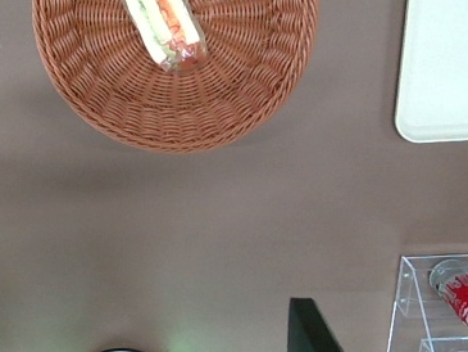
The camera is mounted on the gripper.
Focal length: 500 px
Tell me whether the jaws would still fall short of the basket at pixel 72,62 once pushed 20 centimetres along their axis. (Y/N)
Y
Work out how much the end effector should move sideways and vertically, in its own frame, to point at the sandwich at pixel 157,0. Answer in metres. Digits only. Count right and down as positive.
-0.010, -0.135
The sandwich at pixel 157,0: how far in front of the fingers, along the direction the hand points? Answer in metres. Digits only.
0.329
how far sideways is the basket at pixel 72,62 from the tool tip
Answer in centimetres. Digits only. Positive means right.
-10.7
